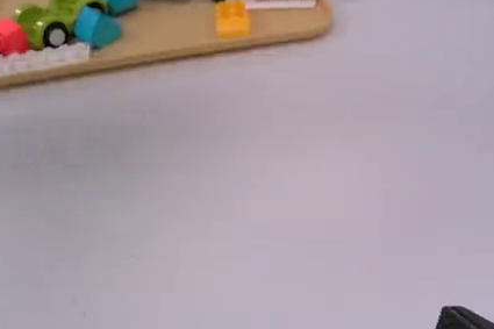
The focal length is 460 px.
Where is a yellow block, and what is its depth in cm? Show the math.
Pixel: (233, 18)
Edges: (217, 19), (249, 17)
Span in the image = sqrt((249 - 217)**2 + (19 - 17)**2) = 32 px
Real span ~ 3.2 cm
Depth = focal length * real span / span in the image = 460 * 3.2 / 32 = 46.0 cm
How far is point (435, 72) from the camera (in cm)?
39.9
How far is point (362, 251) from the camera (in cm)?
28.3
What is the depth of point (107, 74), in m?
0.436
